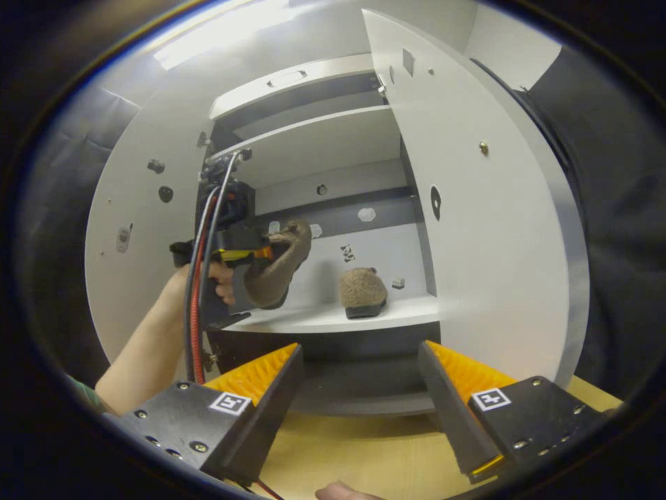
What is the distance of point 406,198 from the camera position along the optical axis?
0.59 meters

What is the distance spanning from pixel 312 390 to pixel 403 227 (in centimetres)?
51.3

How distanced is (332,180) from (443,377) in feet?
2.15

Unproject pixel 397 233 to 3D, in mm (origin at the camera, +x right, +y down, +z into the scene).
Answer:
(177, -51, 588)

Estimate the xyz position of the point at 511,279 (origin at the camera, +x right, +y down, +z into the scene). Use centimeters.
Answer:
(9.3, 1.7, 8.8)

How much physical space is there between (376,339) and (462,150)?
0.56m

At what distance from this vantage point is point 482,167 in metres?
0.10

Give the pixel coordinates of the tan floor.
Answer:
(357, 451)

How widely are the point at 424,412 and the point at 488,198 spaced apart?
361 millimetres

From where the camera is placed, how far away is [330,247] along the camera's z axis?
0.64m

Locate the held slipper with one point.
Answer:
(277, 267)

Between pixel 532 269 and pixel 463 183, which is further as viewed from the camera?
pixel 463 183

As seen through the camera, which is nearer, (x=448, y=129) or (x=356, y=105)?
(x=448, y=129)

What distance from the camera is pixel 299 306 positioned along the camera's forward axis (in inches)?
24.40

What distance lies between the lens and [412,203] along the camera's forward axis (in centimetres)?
57.0

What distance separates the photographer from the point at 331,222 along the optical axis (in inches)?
25.32

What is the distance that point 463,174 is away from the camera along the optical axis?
13.1 centimetres

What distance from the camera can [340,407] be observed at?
29.8cm
